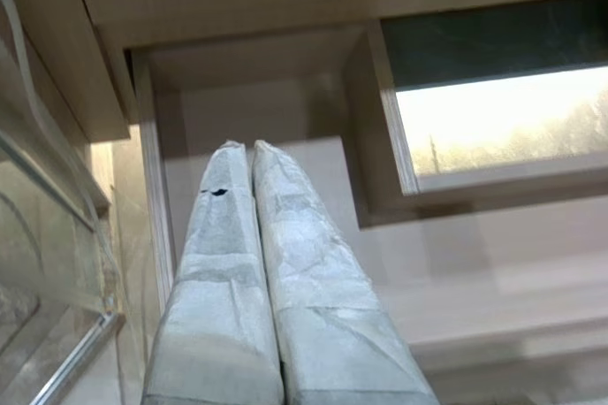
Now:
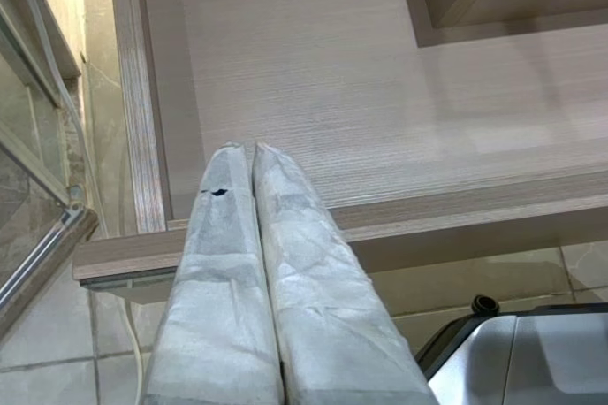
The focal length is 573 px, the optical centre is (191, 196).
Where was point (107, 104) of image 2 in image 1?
[131, 224]
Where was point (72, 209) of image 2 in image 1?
[107, 314]
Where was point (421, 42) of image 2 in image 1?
[362, 226]
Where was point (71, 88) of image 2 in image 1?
[102, 216]
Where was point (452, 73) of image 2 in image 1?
[383, 250]
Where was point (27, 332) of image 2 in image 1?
out of view
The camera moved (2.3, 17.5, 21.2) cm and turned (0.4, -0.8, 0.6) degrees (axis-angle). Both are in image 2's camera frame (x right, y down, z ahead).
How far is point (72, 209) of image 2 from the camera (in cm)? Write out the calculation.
Same point in image 1: (107, 314)
Lens distortion: small
Corrected for the turn = (107, 314) rotated by (-0.4, 0.8, -0.6) degrees = (116, 319)
Disparity in y = 319 − 209 = 110 px
Pixels from centre = 319 − 196 = 123 px
Depth = (focal length × move down − pixels from centre × move ahead) ÷ disparity = (573 × 17.5 − 123 × 21.2) ÷ 110 = (10027.5 − 2607.6) ÷ 110 = 7419.9 ÷ 110 = 67.5 cm
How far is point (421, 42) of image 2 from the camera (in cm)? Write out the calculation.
Same point in image 1: (362, 226)
Lens distortion: small
Corrected for the turn = (362, 226) rotated by (-0.4, 0.8, -0.6) degrees = (371, 228)
Disparity in y = 228 − 42 = 186 px
Pixels from centre = 228 − 196 = 32 px
Depth = (focal length × move down − pixels from centre × move ahead) ÷ disparity = (573 × 17.5 − 32 × 21.2) ÷ 186 = (10027.5 − 678.4) ÷ 186 = 9349.1 ÷ 186 = 50.3 cm
